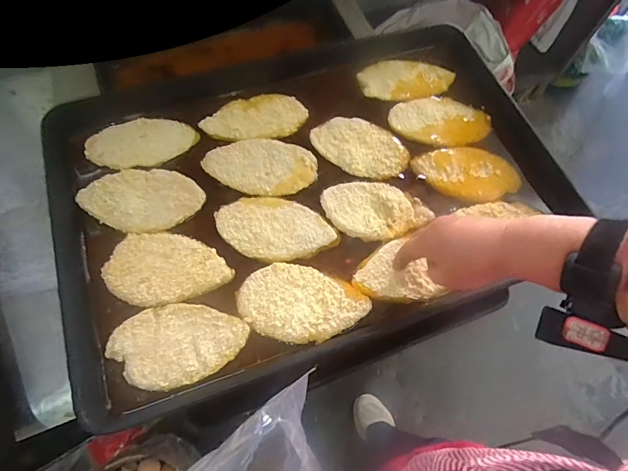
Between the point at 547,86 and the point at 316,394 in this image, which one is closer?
the point at 316,394

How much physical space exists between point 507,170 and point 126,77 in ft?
1.922

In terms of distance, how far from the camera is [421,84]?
0.603m

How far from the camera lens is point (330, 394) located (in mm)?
1166

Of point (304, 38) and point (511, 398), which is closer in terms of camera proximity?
point (304, 38)

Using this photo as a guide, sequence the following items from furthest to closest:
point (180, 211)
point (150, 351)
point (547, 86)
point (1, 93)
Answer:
point (547, 86), point (1, 93), point (180, 211), point (150, 351)

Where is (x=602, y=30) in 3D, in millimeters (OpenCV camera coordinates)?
(986, -702, 1385)

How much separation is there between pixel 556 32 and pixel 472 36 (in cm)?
41.7

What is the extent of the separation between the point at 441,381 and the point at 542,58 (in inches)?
49.00

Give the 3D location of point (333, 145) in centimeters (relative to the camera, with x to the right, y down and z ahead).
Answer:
(2.7, -12.2, 55.2)

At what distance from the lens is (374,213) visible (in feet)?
1.673

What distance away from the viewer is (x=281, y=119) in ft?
1.855

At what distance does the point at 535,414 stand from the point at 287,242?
1.056 meters

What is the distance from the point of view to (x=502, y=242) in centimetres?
33.9

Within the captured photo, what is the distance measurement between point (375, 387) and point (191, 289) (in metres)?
0.877

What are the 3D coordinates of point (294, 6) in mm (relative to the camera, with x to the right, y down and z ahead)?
(-36, -428, 756)

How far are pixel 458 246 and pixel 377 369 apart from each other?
914mm

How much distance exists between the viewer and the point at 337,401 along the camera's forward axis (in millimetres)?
1157

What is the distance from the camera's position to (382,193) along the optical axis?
51.9 cm

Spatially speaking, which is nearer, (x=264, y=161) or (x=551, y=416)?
(x=264, y=161)

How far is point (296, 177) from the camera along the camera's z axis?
1.720 ft

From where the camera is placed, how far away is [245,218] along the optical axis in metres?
0.497

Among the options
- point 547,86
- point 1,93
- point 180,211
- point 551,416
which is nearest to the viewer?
point 180,211
